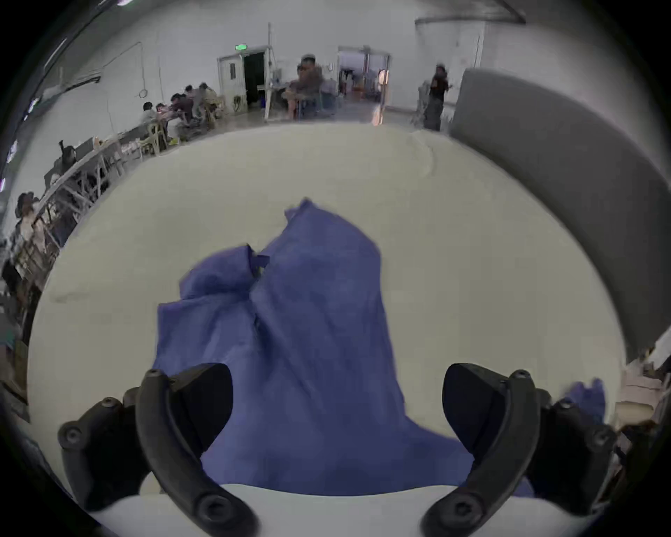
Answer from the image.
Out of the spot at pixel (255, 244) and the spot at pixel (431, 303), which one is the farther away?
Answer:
spot at pixel (255, 244)
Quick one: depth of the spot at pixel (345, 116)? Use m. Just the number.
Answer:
3.471
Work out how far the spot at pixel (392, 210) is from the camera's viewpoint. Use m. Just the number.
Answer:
0.321
